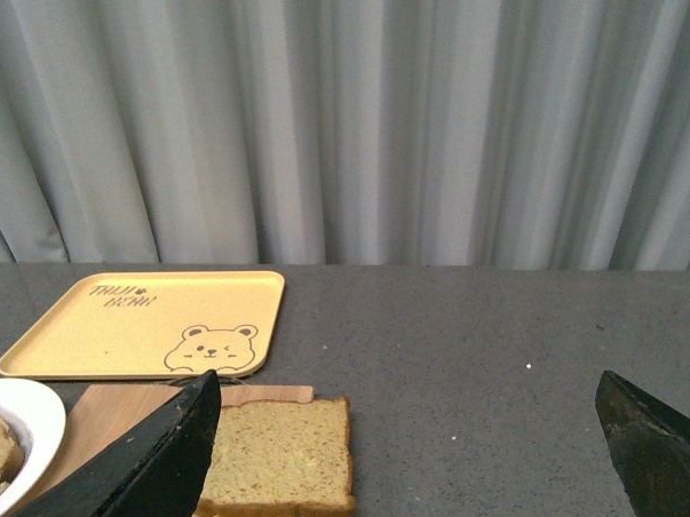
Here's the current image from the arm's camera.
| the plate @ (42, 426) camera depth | 0.410 m |
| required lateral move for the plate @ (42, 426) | left |
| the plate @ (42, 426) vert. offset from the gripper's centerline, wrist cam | down by 0.250 m |
